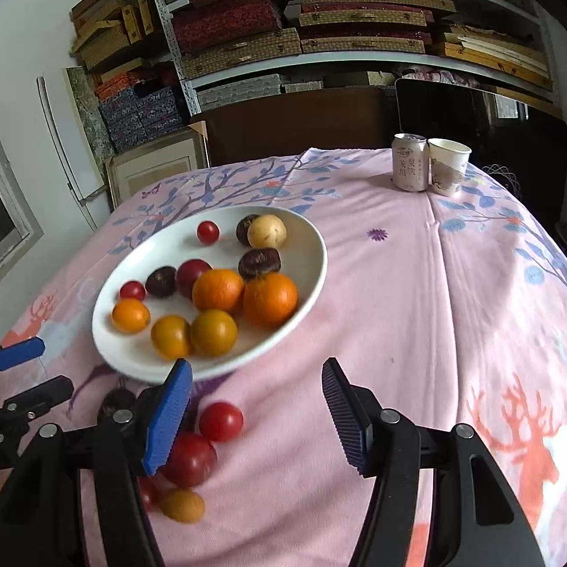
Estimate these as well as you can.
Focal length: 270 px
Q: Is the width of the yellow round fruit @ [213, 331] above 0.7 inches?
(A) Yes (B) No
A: (A) Yes
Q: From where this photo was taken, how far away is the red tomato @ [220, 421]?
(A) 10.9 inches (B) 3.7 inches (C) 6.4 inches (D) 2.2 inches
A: (C) 6.4 inches
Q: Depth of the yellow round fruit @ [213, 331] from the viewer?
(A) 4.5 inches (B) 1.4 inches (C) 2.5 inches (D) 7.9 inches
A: (D) 7.9 inches
